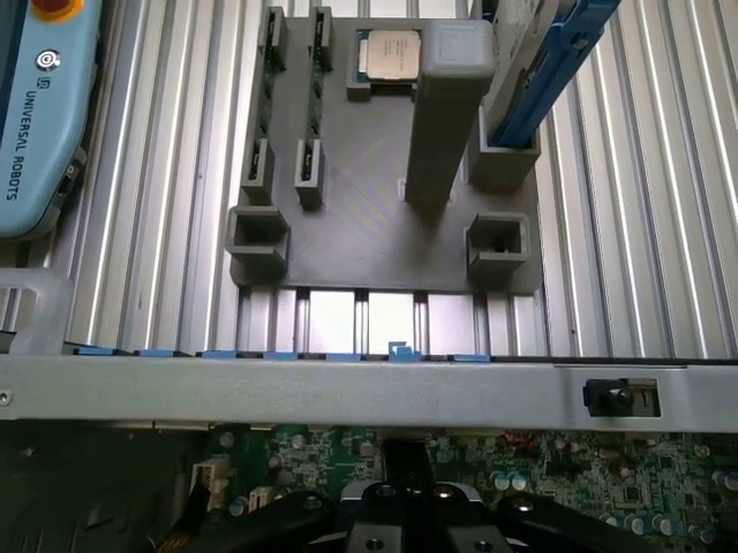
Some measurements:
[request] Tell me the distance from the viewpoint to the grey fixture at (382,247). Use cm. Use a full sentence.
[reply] The grey fixture at (382,247) appears at a camera distance of 31 cm.
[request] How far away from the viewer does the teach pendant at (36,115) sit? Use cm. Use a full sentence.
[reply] The teach pendant at (36,115) has a depth from the camera of 30 cm.
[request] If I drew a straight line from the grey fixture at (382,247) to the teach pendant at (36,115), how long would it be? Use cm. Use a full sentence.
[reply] A straight line from the grey fixture at (382,247) to the teach pendant at (36,115) would be 25 cm long.
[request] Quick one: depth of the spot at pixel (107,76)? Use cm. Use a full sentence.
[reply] The z-distance from the camera to the spot at pixel (107,76) is 35 cm.
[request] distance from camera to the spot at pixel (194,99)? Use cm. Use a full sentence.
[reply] From the lens, the spot at pixel (194,99) is about 35 cm away.
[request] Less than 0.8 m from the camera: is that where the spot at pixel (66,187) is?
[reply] Yes
